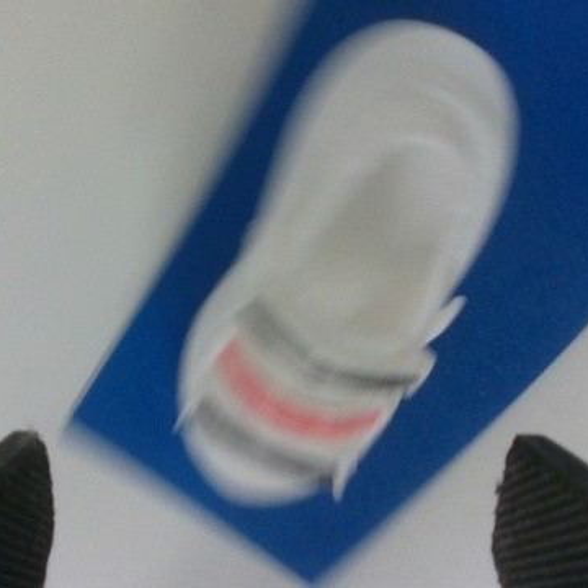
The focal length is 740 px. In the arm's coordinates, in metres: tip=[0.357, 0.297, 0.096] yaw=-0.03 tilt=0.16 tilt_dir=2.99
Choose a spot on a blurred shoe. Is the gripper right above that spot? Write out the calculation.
Blurred shoe: pixel (363, 260)
Going straight down, the gripper lands at: (302, 318)
Gap right in the image ≈ 0.014 m
Gap up in the image ≈ 0.017 m
Image right, in the arm's axes = (cos(yaw), sin(yaw)) = (cos(-0.03), sin(-0.03)) = (1.000, -0.030)
Image up, in the arm's axes = (-sin(yaw), cos(yaw)) = (0.030, 1.000)
Move = gap right × image right + gap up × image up = 0.014 × (1.000, -0.030) + 0.017 × (0.030, 1.000) = (0.015, 0.017) m
Goal = tip + move = (0.357, 0.297) + (0.015, 0.017) = (0.372, 0.314) m
Length of the move = √(0.015² + 0.017²) = 0.023 m
Lined up (within 0.02 m)? 0.023 ≥ 0.02, so no
